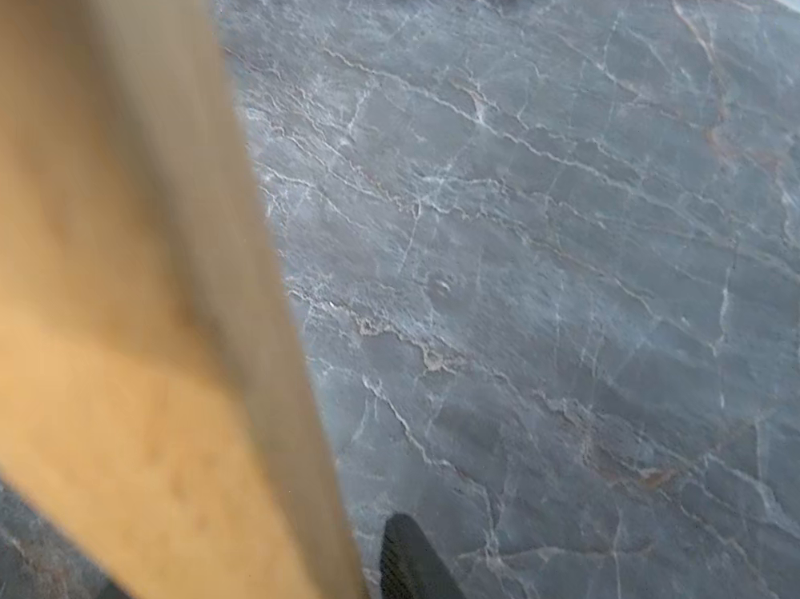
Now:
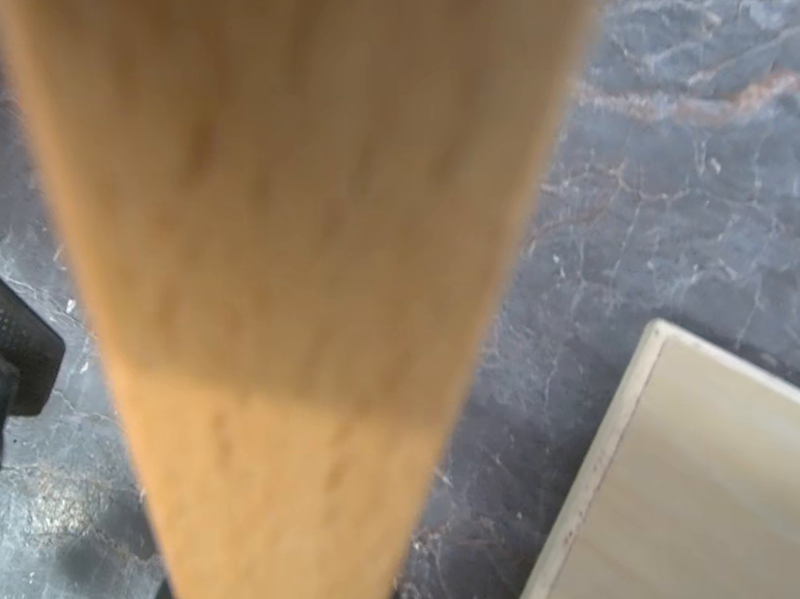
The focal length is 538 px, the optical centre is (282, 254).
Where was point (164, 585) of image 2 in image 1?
moved
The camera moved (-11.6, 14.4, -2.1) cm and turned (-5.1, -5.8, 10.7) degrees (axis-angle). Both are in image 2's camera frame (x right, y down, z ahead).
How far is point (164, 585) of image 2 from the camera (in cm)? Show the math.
Same point in image 1: it moved, so can't triangulate
Depth by eye ≈ 8.0 cm
